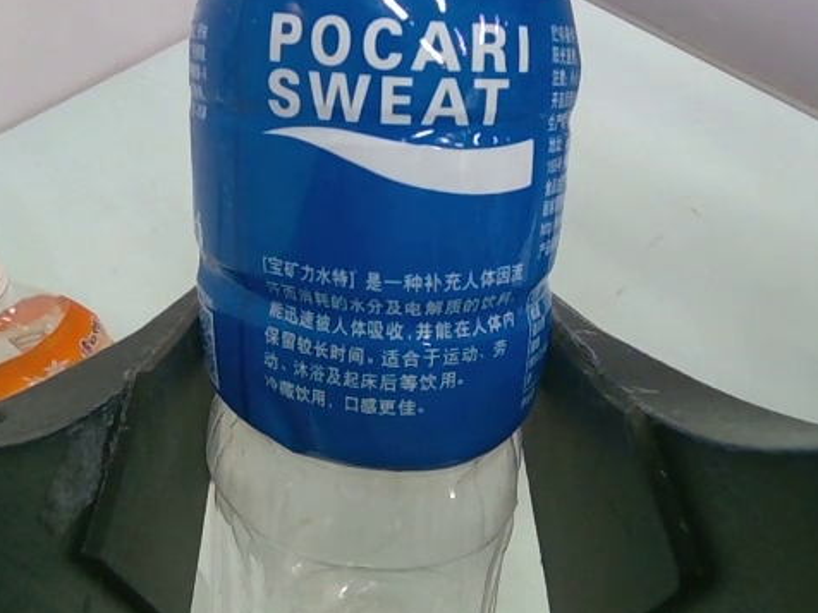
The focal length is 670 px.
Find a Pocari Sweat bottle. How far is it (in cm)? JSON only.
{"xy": [387, 64], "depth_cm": 8.9}
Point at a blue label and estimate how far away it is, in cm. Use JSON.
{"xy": [380, 115], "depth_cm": 9.0}
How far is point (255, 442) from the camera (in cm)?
10.8
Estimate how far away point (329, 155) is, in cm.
9.2
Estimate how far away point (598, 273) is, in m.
0.52
